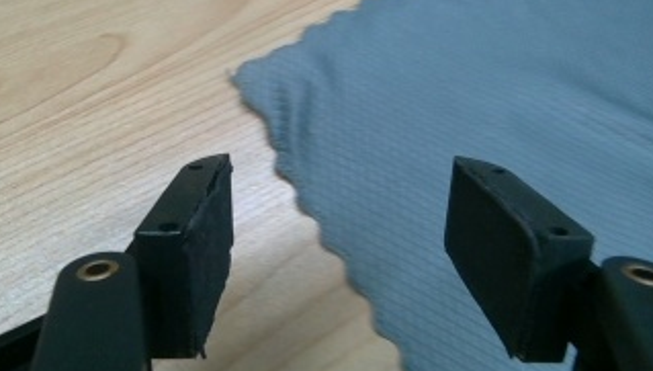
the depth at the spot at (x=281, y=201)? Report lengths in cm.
13.2 cm
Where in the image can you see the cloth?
(x=527, y=93)
